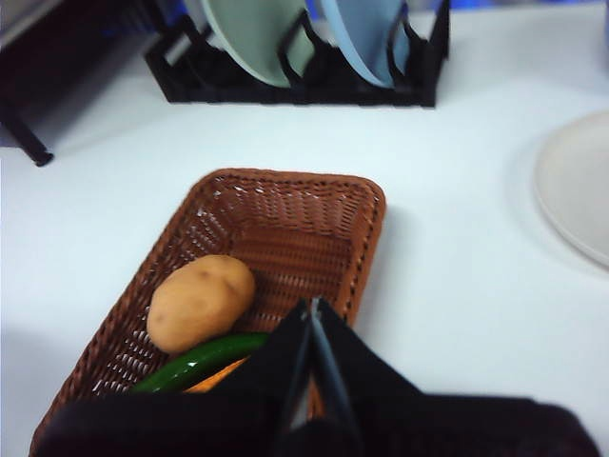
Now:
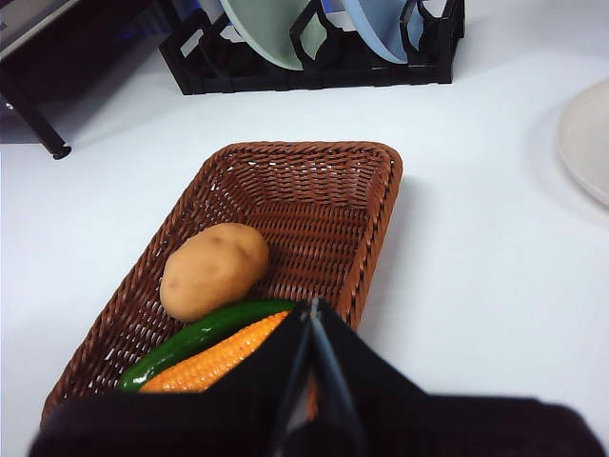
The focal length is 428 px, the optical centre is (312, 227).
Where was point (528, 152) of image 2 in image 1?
[506, 186]
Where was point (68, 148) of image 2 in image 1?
[51, 155]
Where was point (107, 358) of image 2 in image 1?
[94, 389]
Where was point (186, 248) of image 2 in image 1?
[172, 280]
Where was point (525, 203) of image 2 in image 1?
[501, 238]
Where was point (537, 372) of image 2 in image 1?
hidden
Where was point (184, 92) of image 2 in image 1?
[169, 100]
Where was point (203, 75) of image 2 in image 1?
[188, 84]
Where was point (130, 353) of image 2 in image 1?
[117, 384]
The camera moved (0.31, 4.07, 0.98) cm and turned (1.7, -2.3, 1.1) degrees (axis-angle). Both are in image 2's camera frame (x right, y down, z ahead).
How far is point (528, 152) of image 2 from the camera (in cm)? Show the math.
In image 1: (506, 186)
Lens distortion: small
Corrected for the turn = (506, 186) rotated by (-1.7, 2.3, -1.1) degrees = (526, 194)
Shift in y = 194 − 152 = 42 px
Pixels from centre = 194 − 227 = -33 px
Depth = (focal length × move down − pixels from centre × move ahead) ÷ shift = (428 × 4.07 − (-33) × 0.98) ÷ 42 = (1741.96 − (-32.34)) ÷ 42 = 1774.3 ÷ 42 = 42.2 cm
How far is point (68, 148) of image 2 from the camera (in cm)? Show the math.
In image 1: (51, 155)
Lens distortion: small
Corrected for the turn = (51, 155) rotated by (-1.7, 2.3, -1.1) degrees = (74, 174)
Shift in y = 174 − 148 = 26 px
Pixels from centre = 174 − 227 = -53 px
Depth = (focal length × move down − pixels from centre × move ahead) ÷ shift = (428 × 4.07 − (-53) × 0.98) ÷ 26 = (1741.96 − (-51.94)) ÷ 26 = 1793.9 ÷ 26 = 69.0 cm
